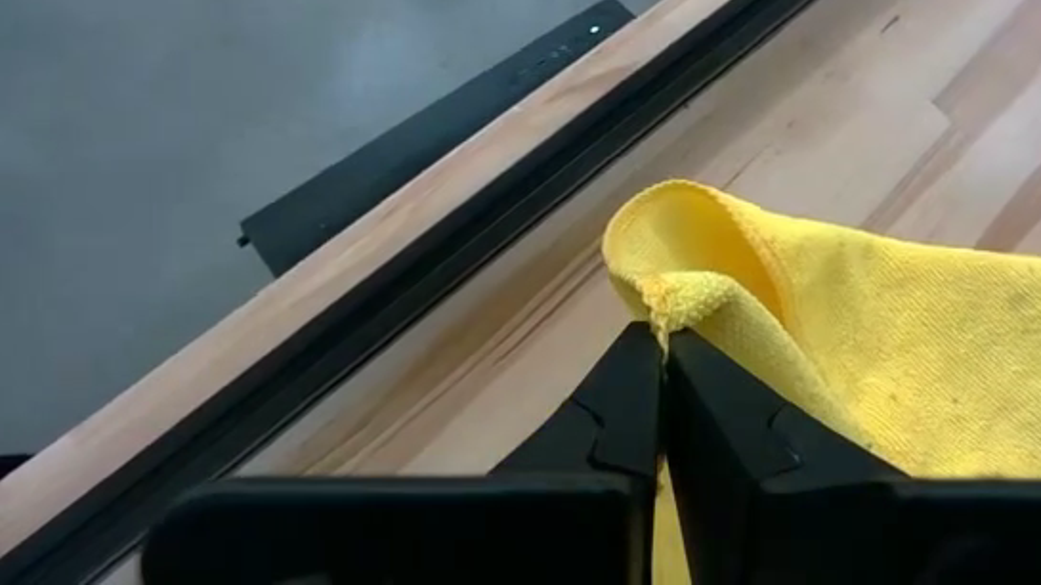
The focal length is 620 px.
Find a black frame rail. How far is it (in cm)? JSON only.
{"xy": [86, 538], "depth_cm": 18.3}
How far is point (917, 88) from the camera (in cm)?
27.7
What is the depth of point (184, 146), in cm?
106.8
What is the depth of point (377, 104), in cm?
113.0
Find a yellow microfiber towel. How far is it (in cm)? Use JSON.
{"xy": [999, 366], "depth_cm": 23.0}
